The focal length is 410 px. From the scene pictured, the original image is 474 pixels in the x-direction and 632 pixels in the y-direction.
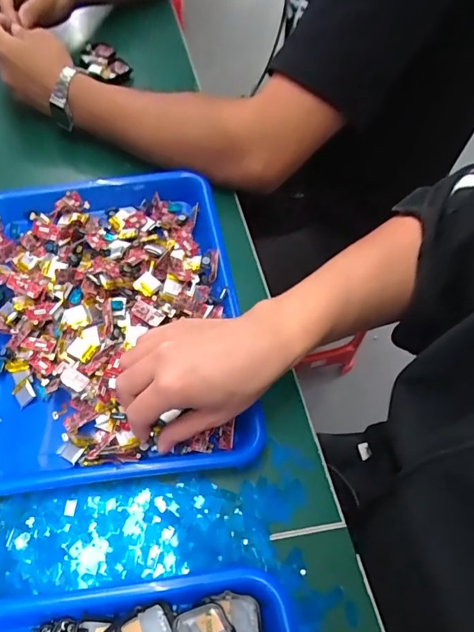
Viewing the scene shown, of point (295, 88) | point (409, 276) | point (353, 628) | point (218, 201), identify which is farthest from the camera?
point (218, 201)

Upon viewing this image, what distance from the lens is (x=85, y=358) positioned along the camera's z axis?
0.339m

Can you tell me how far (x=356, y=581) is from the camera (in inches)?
11.75

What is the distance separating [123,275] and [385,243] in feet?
0.737

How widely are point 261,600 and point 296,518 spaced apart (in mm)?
76

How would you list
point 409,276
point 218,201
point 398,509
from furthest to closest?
point 218,201 > point 409,276 > point 398,509

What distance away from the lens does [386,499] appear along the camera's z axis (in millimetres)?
343

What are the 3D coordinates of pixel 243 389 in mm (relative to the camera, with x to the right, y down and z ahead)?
(3, 55, 296)

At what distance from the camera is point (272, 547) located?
302mm

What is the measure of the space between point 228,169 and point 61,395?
1.002ft

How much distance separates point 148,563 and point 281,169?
1.380 ft

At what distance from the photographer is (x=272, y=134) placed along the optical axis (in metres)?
0.481

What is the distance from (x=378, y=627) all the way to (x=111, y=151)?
0.565 m

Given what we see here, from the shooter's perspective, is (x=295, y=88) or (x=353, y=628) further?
(x=295, y=88)

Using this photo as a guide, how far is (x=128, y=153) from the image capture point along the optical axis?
542mm

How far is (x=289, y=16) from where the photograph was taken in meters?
0.735

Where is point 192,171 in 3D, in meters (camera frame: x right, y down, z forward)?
(-0.054, -0.147, 0.494)

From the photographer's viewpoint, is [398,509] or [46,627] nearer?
[46,627]

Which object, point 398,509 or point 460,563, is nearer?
point 460,563

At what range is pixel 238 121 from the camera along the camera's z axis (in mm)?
476

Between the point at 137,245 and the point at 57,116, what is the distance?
233 millimetres

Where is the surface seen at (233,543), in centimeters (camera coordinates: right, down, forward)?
(-0.2, 17.9, 29.8)

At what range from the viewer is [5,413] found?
0.330m
